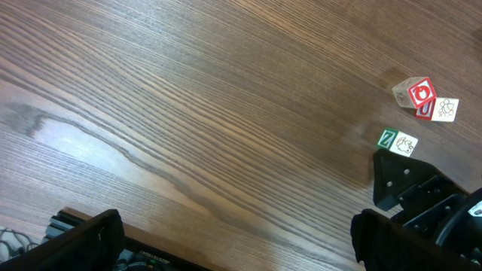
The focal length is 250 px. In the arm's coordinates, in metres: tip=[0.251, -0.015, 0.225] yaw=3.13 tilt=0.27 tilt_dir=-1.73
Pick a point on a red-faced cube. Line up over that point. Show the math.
Red-faced cube: pixel (414, 92)
Where the gripper would land: (234, 127)
Error right in the image ≈ 0.223 m
Error up in the image ≈ 0.050 m
Image right, in the arm's axes = (cos(yaw), sin(yaw)) = (cos(3.13), sin(3.13)) = (-1.000, 0.012)
Image up, in the arm's axes = (-sin(yaw), cos(yaw)) = (-0.012, -1.000)
Move = error right × image right + error up × image up = 0.223 × (-1.000, 0.012) + 0.050 × (-0.012, -1.000) = (-0.224, -0.047) m
New position = tip + move = (0.251, -0.015) + (-0.224, -0.047) = (0.027, -0.062) m
Length of the move = √((-0.224)² + (-0.047)²) = 0.229 m
Lined up to begin with (within 0.02 m)? 0.229 ≥ 0.02, so no
